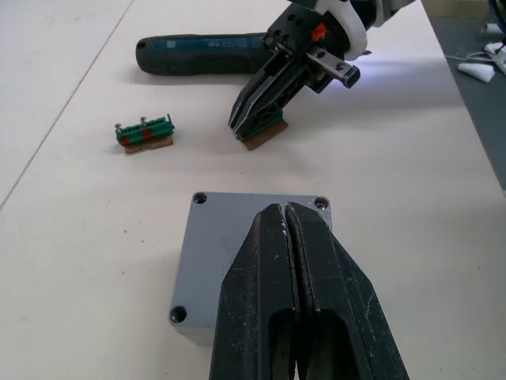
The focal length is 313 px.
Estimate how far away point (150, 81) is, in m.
0.33
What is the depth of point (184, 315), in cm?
14.0
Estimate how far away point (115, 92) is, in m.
0.32
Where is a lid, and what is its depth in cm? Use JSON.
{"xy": [218, 245], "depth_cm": 15.4}
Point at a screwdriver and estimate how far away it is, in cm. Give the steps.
Location: (201, 54)
Endpoints: (202, 35), (203, 73)
Size in pixels = sqrt((203 - 202)**2 + (73 - 35)**2) = 38 px
Actual size ~ 3.7 cm
Depth = focal length * actual size / size in pixels = 313 * 3.7 / 38 = 30.5 cm
